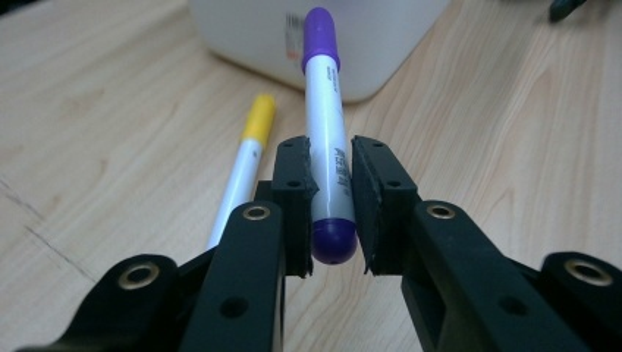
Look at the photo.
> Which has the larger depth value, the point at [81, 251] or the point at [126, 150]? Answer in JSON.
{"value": "point at [126, 150]"}
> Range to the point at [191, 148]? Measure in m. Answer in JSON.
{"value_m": 0.211}
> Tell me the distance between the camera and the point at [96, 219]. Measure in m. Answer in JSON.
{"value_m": 0.179}
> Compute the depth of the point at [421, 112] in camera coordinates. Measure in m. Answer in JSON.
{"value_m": 0.233}
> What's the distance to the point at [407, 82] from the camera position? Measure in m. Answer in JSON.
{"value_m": 0.254}
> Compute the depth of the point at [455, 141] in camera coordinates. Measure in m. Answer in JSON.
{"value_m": 0.215}
